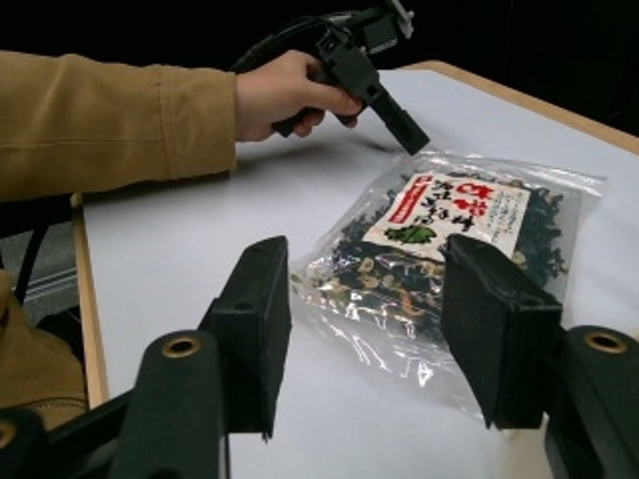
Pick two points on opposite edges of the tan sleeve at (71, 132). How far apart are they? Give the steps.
Actual size ~ 11.5 cm
Endpoints: (71, 54), (71, 190)
Apparent size = 190 - 54 = 136 px
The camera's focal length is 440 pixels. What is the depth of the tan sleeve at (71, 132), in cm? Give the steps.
Distance from the camera = focal length * actual size / apparent size = 440 * 11.5 / 136 = 37.2 cm
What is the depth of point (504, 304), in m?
0.073
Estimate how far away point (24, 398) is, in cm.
28.9
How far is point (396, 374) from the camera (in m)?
0.253
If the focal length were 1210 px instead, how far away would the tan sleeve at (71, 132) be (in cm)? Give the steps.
Distance from the camera = focal length * actual size / apparent size = 1210 * 11.5 / 136 = 102.3 cm
